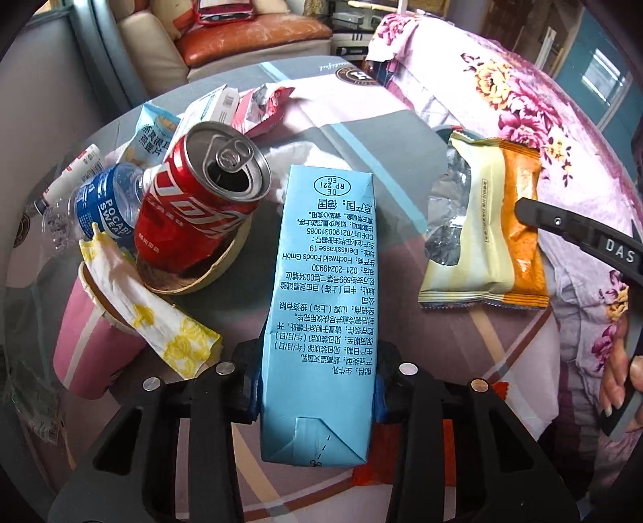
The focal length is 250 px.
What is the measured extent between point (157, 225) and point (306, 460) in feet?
0.44

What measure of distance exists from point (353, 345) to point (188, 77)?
1.04 metres

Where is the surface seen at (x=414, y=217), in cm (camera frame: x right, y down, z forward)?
(8.7, -3.8, 20.0)

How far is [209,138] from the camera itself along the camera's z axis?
10.6 centimetres

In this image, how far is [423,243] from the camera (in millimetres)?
191

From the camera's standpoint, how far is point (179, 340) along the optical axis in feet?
0.34

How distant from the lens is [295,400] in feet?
0.24

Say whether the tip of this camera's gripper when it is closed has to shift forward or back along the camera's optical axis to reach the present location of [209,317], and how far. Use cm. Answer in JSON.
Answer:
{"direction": "forward", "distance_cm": 3.1}

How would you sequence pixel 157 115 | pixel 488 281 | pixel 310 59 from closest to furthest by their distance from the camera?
pixel 488 281
pixel 157 115
pixel 310 59

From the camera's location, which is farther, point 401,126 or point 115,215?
point 401,126

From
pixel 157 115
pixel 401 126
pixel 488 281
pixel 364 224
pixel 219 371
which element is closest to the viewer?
pixel 219 371

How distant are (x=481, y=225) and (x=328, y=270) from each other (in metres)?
0.11

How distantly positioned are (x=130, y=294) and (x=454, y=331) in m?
0.21

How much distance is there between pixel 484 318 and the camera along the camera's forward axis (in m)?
0.17

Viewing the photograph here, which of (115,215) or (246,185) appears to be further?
(115,215)

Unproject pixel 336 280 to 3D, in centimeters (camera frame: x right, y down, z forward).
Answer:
(0.8, 0.6, 8.8)

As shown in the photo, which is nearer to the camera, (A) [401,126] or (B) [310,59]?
(A) [401,126]

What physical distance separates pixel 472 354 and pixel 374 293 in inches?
5.43

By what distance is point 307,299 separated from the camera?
0.09 metres

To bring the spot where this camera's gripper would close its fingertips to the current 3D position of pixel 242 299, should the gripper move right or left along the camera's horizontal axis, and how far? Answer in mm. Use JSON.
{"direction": "left", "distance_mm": 51}

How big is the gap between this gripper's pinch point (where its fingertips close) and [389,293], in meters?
0.07

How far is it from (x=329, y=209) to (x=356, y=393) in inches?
2.71

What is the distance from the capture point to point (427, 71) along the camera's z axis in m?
0.45

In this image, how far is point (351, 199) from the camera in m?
0.10

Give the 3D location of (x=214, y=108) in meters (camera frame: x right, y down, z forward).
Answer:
(-0.104, -0.159, 0.205)

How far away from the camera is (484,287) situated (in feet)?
0.43

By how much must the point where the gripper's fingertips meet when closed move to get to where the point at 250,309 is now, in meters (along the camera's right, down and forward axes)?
(-0.044, -0.002, 0.035)
